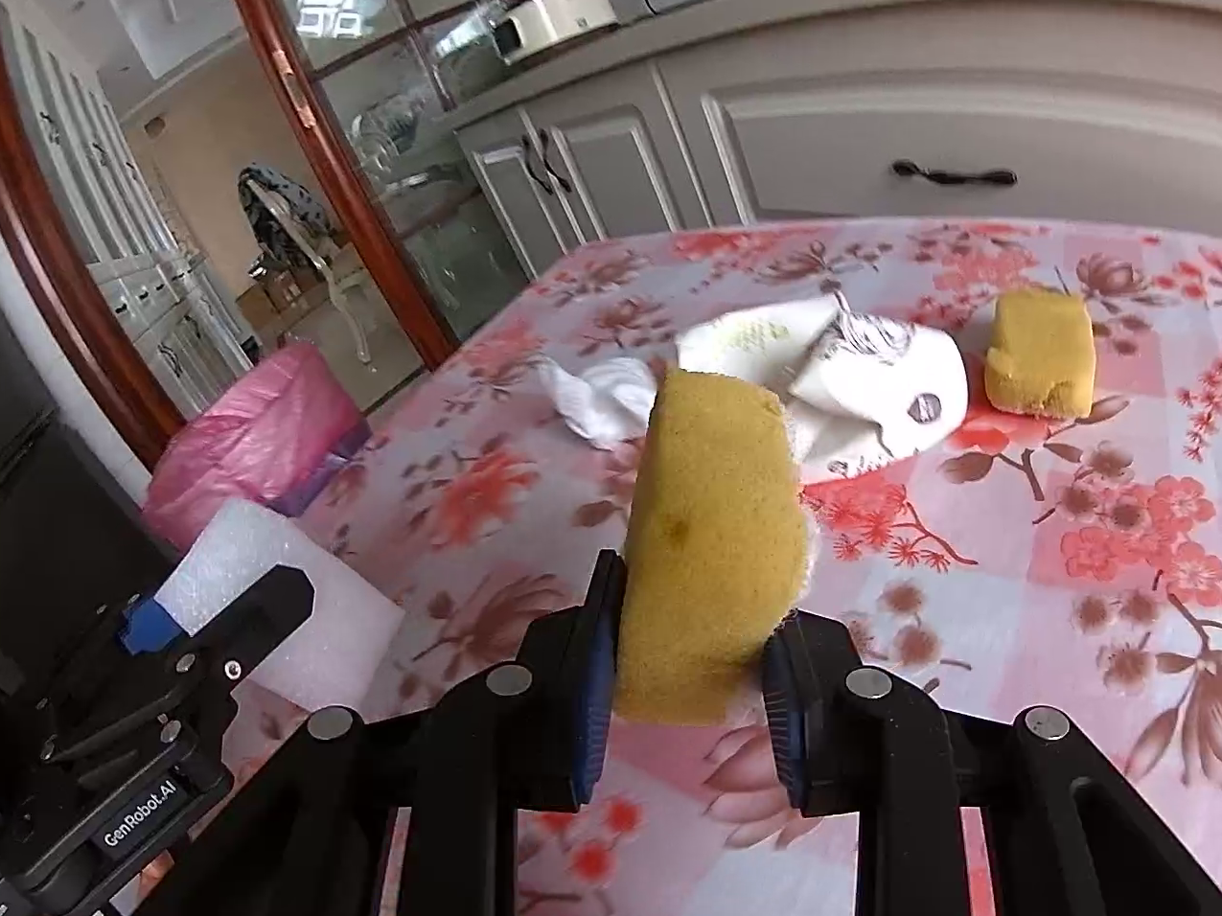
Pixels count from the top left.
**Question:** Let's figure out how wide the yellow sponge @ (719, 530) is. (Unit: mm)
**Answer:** 31

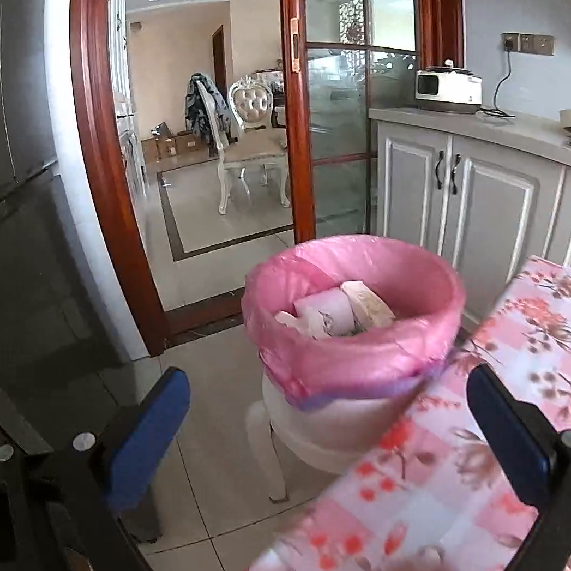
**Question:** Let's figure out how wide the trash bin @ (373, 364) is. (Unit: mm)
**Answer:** 234

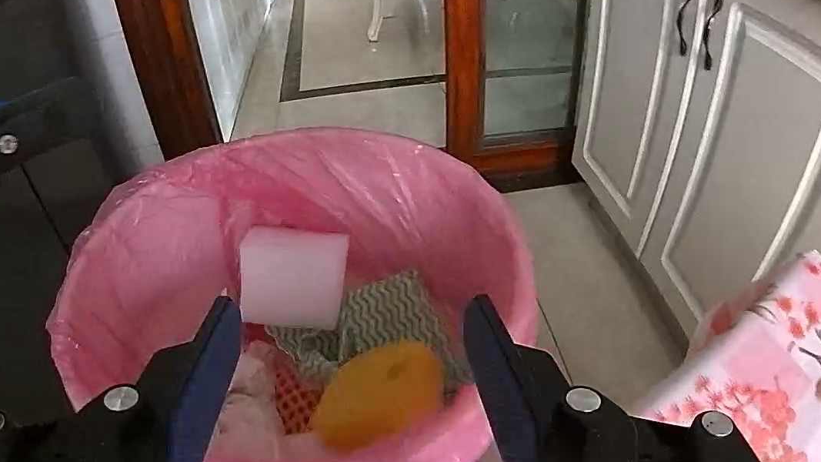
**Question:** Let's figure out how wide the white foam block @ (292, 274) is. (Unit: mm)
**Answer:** 66

